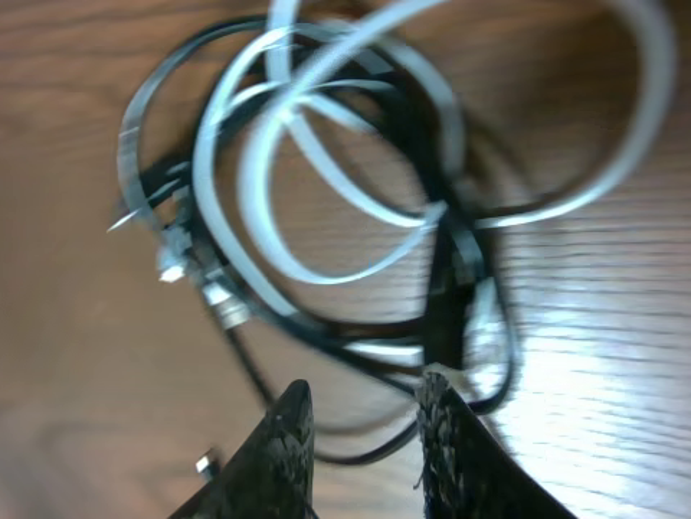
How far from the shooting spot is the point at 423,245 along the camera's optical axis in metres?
0.159

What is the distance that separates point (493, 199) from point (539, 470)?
10.0cm

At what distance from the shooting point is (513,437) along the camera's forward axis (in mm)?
166

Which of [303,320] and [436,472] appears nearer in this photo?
[436,472]

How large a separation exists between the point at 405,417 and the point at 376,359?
0.087 ft

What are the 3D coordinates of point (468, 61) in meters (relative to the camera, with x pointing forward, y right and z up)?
(0.135, 0.036, 0.058)

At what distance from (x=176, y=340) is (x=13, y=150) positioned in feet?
0.451

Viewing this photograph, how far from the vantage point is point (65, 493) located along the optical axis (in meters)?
0.362

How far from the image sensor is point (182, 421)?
259 millimetres

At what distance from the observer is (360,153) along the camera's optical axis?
160 millimetres

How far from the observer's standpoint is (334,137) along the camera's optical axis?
162 millimetres

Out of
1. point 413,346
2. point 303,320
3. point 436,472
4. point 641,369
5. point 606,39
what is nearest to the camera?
point 436,472

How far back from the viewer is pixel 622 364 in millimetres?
141

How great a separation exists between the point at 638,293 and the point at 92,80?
230 millimetres

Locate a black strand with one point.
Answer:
(360, 447)

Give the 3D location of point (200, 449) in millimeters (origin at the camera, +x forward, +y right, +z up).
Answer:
(259, -80, -104)

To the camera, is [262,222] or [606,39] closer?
[606,39]

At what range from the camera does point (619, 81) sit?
119 mm
